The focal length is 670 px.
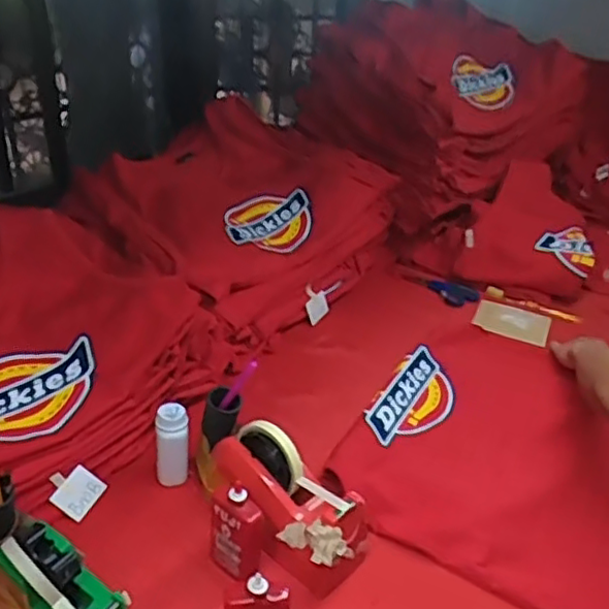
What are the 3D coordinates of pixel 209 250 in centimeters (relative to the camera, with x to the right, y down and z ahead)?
(-14.1, -8.0, 98.1)

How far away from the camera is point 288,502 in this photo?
70.5cm

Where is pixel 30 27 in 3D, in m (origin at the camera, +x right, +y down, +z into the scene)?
(-0.589, -0.596, 1.418)

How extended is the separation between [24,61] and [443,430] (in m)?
1.264

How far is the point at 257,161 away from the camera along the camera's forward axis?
120.9 cm

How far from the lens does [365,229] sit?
122.7 cm

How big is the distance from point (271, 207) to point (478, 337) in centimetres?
41.6

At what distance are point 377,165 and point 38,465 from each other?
2.531ft

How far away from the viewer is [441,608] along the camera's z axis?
27.14 inches

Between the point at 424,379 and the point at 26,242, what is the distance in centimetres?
60.4

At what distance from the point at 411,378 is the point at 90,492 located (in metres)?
0.480

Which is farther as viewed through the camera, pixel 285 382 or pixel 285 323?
pixel 285 323

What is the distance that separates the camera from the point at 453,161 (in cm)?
120.6

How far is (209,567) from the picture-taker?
70.6cm

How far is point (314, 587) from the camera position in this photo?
2.289 feet

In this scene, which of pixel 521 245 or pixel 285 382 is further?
pixel 521 245

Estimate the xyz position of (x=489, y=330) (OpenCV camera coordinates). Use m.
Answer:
(0.315, 0.045, 1.151)

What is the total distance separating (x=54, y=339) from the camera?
0.832 meters

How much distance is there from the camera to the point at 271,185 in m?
1.211

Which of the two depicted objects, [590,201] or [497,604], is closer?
[497,604]

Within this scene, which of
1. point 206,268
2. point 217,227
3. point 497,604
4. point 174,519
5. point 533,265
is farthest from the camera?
point 533,265

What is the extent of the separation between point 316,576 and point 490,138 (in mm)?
930

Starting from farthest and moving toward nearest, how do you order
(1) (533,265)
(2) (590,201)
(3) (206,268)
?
1. (2) (590,201)
2. (1) (533,265)
3. (3) (206,268)
